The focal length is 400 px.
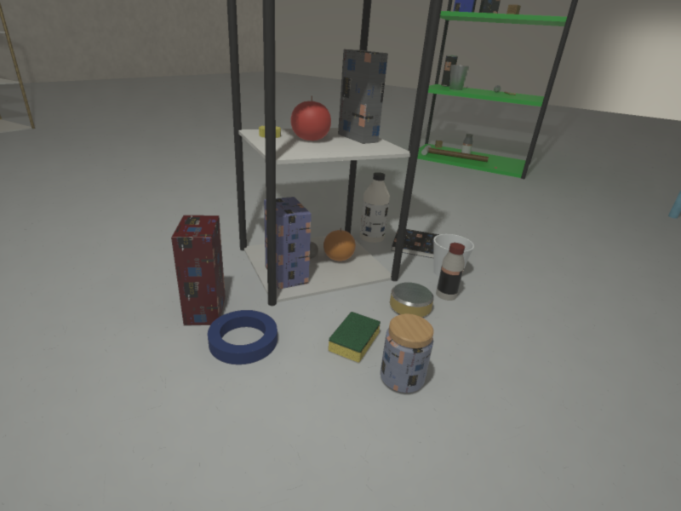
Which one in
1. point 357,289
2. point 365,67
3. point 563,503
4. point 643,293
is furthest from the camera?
point 643,293

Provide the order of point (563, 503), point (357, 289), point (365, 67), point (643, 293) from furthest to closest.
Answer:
point (643, 293) > point (357, 289) > point (365, 67) > point (563, 503)

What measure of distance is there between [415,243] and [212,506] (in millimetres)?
765

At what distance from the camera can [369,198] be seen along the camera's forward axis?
3.373 ft

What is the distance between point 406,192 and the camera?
81.2 centimetres

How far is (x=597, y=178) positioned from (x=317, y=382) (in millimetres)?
1768

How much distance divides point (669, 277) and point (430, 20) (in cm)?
88.4

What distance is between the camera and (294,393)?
1.983 feet

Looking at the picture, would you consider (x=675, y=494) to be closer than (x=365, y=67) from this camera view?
Yes

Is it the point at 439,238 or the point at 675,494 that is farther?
the point at 439,238

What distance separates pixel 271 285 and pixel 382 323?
0.22 m

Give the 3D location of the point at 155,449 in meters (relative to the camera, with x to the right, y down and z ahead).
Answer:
(-0.233, 0.244, 0.510)

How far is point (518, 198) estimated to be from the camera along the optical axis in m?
1.50

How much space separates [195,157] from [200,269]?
1.13 metres

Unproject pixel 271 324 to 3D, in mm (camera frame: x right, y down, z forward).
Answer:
(-121, 121, 706)

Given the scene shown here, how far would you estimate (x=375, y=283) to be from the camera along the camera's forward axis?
89.7 centimetres

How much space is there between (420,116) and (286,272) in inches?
15.57

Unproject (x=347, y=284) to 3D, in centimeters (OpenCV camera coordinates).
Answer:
(1.6, 6.3, 87.1)

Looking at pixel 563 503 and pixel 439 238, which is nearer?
pixel 563 503

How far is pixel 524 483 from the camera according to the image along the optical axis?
0.50 m

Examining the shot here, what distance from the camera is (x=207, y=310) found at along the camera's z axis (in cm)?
71.4

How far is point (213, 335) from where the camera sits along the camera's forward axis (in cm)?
67.1

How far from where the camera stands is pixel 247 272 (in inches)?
35.34
